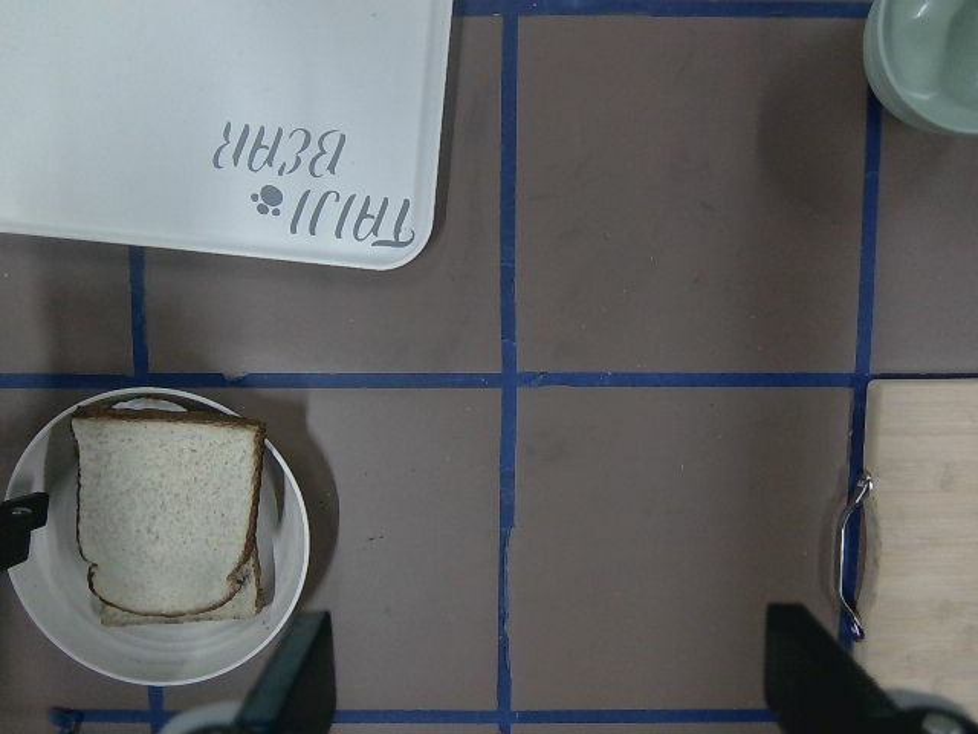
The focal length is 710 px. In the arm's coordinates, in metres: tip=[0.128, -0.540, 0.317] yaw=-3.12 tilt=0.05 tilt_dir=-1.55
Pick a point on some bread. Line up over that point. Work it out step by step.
Bread: at (168, 480)
Going straight down, the gripper lands at: (512, 432)
Offset right in the image ≈ -0.216 m
Offset up in the image ≈ -0.020 m
Image right, in the arm's axes = (cos(yaw), sin(yaw)) = (cos(-3.12), sin(-3.12)) = (-1.000, -0.022)
Image up, in the arm's axes = (-sin(yaw), cos(yaw)) = (0.022, -1.000)
Move = offset right · image right + offset up · image up = -0.216 · (-1.000, -0.022) + (-0.020) · (0.022, -1.000) = (0.216, 0.025) m
Goal = tip + move = (0.128, -0.540) + (0.216, 0.025) = (0.344, -0.515) m
Length of the move = √(0.216² + 0.025²) = 0.217 m
Lined up before the move (within 0.02 m)? 0.217 ≥ 0.02, so no
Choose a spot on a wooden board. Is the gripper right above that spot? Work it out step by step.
Wooden board: at (919, 600)
Going straight down, the gripper lands at: (512, 432)
Offset right in the image ≈ 0.275 m
Offset up in the image ≈ -0.119 m
Image right, in the arm's axes = (cos(yaw), sin(yaw)) = (cos(-3.12), sin(-3.12)) = (-1.000, -0.022)
Image up, in the arm's axes = (-sin(yaw), cos(yaw)) = (0.022, -1.000)
Move = offset right · image right + offset up · image up = 0.275 · (-1.000, -0.022) + (-0.119) · (0.022, -1.000) = (-0.278, 0.113) m
Goal = tip + move = (0.128, -0.540) + (-0.278, 0.113) = (-0.150, -0.427) m
Length of the move = √((-0.278)² + 0.113²) = 0.300 m
Lined up (within 0.02 m)? 0.300 ≥ 0.02, so no
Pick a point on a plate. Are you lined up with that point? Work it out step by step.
Plate: at (199, 650)
Going straight down, the gripper lands at: (512, 432)
Offset right in the image ≈ -0.218 m
Offset up in the image ≈ -0.147 m
Image right, in the arm's axes = (cos(yaw), sin(yaw)) = (cos(-3.12), sin(-3.12)) = (-1.000, -0.022)
Image up, in the arm's axes = (-sin(yaw), cos(yaw)) = (0.022, -1.000)
Move = offset right · image right + offset up · image up = -0.218 · (-1.000, -0.022) + (-0.147) · (0.022, -1.000) = (0.215, 0.152) m
Goal = tip + move = (0.128, -0.540) + (0.215, 0.152) = (0.343, -0.388) m
Length of the move = √(0.215² + 0.152²) = 0.263 m
Lined up (within 0.02 m)? 0.263 ≥ 0.02, so no
